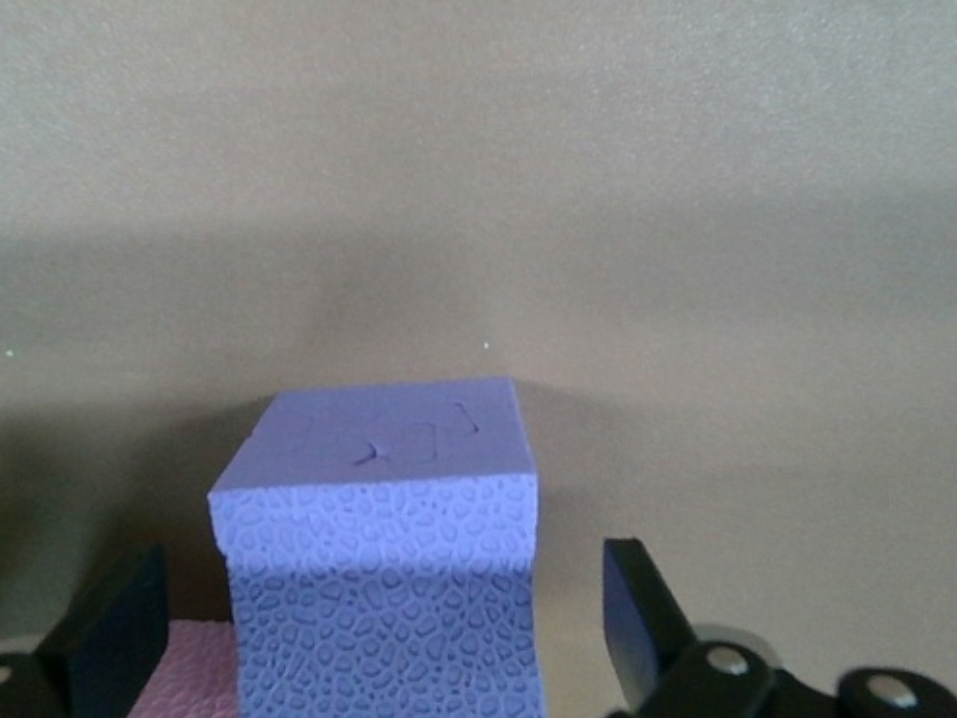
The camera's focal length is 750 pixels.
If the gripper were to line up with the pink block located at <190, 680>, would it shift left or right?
left

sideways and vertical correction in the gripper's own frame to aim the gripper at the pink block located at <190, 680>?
5.1 centimeters to the left, 4.3 centimeters down

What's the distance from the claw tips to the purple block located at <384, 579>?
3.6 centimeters

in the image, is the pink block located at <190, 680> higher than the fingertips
no

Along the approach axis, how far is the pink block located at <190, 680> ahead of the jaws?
1.9 centimeters

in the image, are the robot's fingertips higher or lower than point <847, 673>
higher

